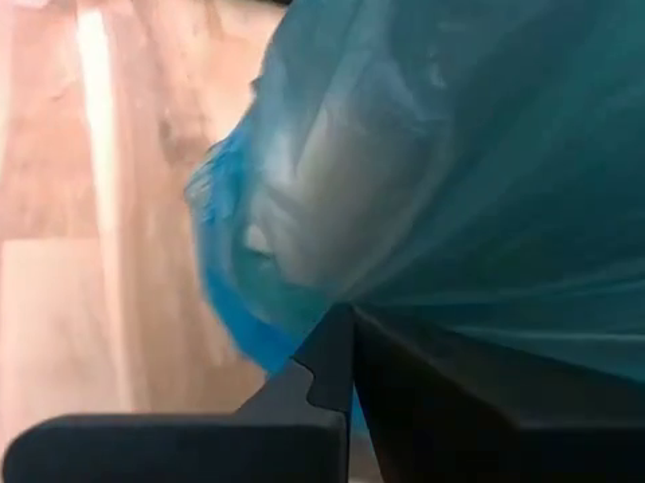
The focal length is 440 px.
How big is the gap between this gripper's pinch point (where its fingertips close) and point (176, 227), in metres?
0.173

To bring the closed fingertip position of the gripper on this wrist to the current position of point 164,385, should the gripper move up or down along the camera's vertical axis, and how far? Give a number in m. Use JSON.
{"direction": "down", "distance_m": 0.047}

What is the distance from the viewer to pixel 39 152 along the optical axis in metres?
0.247

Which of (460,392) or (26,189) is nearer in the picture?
(460,392)

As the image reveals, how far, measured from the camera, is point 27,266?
20.3cm

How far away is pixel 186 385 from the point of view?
19.8 cm

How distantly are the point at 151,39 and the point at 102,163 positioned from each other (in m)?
0.160

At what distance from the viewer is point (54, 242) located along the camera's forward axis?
0.709 feet

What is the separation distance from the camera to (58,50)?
12.05 inches

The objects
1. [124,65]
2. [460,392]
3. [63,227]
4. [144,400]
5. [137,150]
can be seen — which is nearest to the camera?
[460,392]

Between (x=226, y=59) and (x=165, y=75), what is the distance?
0.071m

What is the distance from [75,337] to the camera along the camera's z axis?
0.192 metres

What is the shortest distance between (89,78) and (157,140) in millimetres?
72

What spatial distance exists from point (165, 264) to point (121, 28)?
0.239m

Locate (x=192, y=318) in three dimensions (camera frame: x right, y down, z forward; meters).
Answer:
(-0.067, 0.040, 0.221)

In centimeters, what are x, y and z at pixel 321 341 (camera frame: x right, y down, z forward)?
(0.0, 1.9, 8.2)

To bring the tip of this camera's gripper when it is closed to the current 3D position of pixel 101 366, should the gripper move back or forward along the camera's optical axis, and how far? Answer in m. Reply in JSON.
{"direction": "forward", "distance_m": 0.079}

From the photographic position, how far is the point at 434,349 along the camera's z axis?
0.224 feet

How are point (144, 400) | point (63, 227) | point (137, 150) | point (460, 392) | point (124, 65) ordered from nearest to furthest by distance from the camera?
point (460, 392), point (144, 400), point (63, 227), point (137, 150), point (124, 65)

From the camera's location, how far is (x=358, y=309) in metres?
0.099

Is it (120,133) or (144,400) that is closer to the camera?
(144,400)

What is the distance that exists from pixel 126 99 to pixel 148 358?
0.197 m

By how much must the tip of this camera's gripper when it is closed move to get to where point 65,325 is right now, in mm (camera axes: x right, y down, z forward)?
(-124, 19, 84)

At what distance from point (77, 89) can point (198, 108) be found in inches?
3.27

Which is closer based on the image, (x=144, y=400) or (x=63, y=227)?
(x=144, y=400)

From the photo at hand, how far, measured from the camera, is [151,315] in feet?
0.698

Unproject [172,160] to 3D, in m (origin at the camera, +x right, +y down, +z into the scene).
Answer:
(-0.100, -0.054, 0.286)
